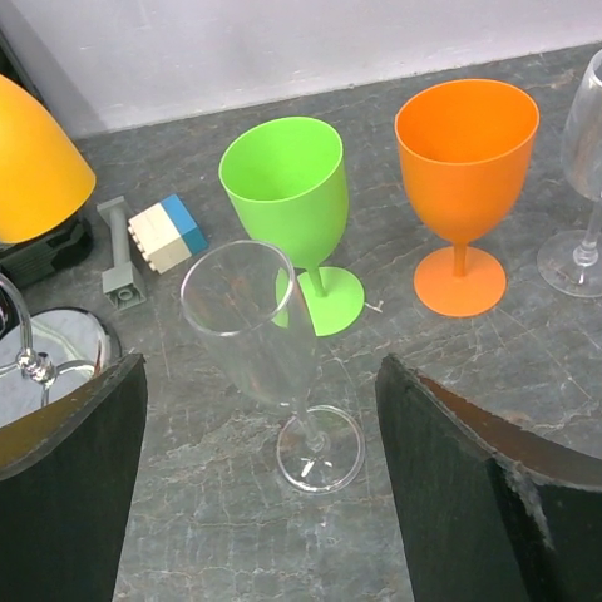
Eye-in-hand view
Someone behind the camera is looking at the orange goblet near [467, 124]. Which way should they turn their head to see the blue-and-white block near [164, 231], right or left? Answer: Left
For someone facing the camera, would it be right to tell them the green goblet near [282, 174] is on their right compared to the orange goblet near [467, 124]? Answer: Yes
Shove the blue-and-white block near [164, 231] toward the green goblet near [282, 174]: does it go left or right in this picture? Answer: Right
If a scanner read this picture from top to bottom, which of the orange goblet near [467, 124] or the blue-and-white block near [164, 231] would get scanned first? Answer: The orange goblet
